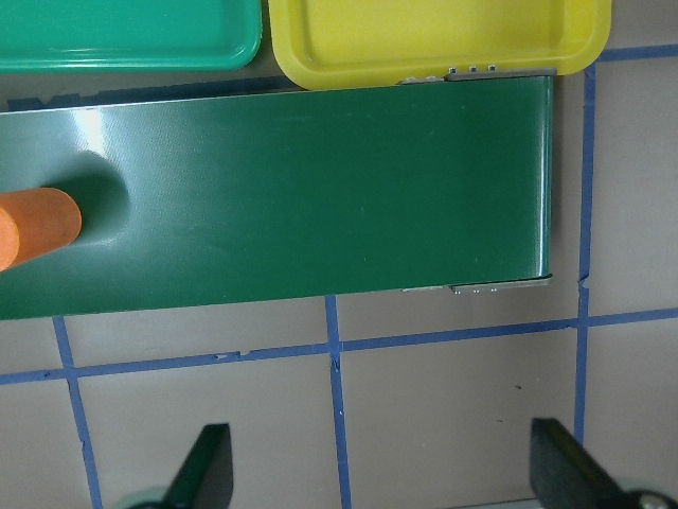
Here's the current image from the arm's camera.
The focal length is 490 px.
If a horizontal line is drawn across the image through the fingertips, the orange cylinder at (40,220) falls above it.
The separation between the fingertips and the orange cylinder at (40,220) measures 0.263m.
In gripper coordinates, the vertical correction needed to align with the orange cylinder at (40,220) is 0.065m up.
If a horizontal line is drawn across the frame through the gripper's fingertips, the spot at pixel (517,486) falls below it.
